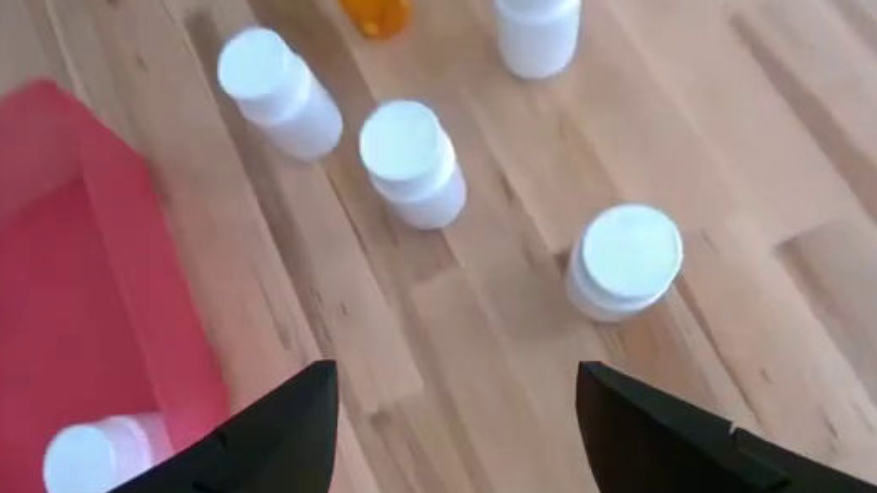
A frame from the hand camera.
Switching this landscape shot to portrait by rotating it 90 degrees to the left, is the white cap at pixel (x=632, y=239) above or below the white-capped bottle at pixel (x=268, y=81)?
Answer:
above
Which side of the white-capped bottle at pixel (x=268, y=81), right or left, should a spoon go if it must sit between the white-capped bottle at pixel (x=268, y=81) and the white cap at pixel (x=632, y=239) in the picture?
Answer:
right
